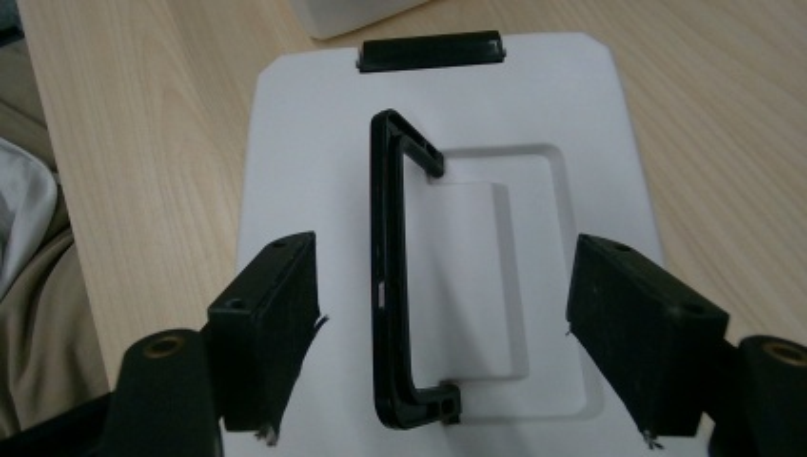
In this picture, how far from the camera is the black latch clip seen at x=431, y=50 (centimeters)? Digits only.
19.8
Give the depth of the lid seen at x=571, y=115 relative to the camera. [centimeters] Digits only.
18.4
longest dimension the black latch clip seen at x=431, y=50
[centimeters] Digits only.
6.8
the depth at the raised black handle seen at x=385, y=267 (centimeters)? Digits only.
12.6
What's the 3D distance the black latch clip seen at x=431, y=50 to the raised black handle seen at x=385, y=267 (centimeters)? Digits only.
12.3
